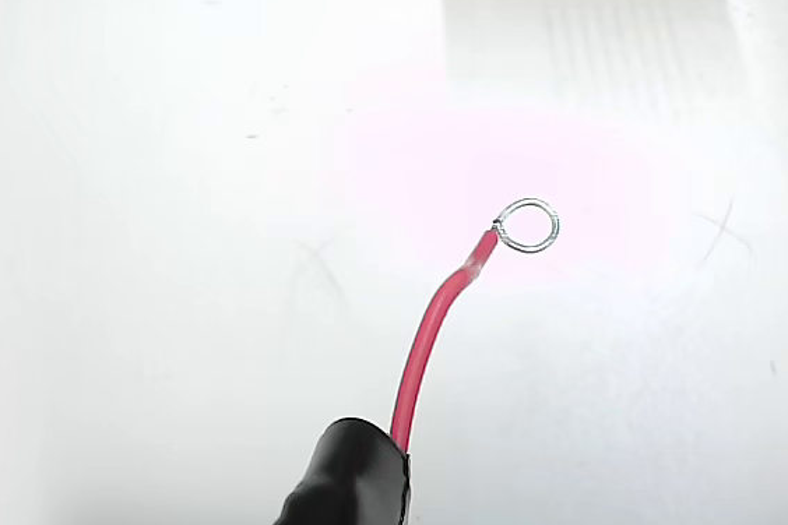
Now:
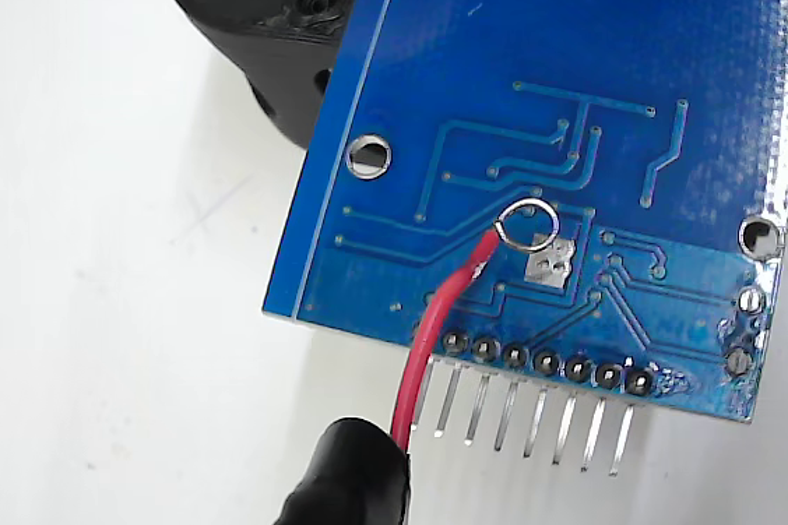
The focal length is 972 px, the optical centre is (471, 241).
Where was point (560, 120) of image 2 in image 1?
out of view
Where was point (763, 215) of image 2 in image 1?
out of view
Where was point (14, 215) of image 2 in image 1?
out of view
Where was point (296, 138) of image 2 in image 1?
out of view
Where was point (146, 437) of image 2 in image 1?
[308, 91]
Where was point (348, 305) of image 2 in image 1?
out of view
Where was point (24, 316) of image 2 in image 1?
[156, 47]
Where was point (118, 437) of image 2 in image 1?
[278, 100]
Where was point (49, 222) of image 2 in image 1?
out of view
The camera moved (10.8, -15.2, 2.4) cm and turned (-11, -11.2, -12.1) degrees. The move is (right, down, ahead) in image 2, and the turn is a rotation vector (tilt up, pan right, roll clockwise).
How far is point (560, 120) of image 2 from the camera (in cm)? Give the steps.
Match in image 1: out of view, so can't triangulate
Estimated depth ≈ 16.3 cm
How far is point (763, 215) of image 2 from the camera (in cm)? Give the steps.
Match in image 1: out of view, so can't triangulate
Estimated depth ≈ 15.5 cm
